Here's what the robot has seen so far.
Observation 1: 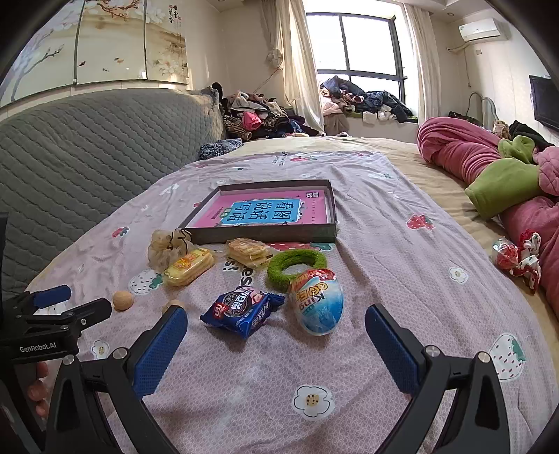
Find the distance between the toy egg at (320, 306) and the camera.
18.0 centimetres
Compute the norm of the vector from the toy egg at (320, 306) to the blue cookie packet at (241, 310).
7.9 centimetres
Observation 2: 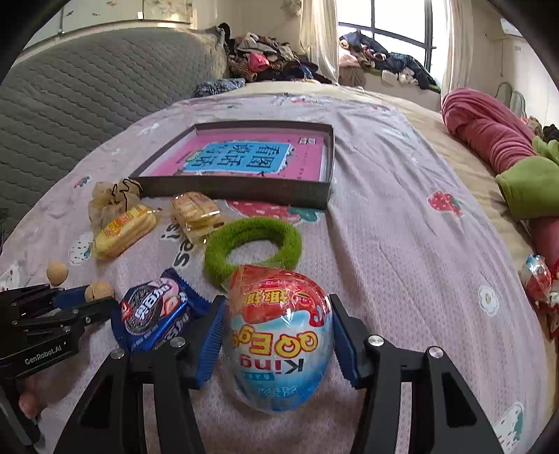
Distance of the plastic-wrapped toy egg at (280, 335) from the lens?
7.6 centimetres
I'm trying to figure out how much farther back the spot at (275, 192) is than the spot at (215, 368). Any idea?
12.4 centimetres
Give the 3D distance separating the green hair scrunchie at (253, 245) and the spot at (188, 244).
6.7 centimetres
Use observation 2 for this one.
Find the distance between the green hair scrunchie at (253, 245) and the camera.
19.2 centimetres
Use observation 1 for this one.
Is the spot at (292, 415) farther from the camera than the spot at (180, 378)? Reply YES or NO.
NO
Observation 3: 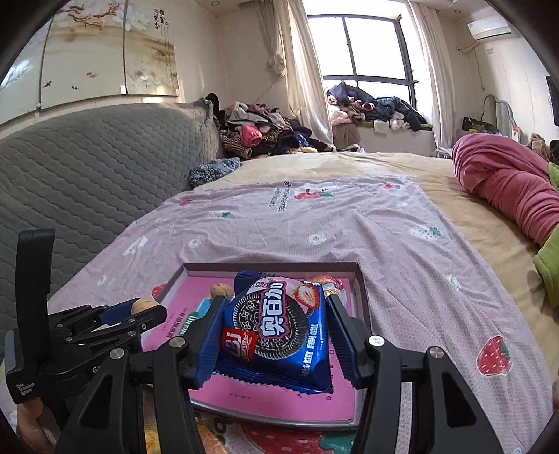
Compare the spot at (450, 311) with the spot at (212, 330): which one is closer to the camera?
The spot at (212, 330)
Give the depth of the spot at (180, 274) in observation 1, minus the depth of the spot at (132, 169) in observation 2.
-6.2 centimetres
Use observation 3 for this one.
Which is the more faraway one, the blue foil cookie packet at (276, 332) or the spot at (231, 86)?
The spot at (231, 86)
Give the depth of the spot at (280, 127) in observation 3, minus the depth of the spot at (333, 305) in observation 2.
158.8 centimetres
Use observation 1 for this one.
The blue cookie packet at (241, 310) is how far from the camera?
20.7 centimetres
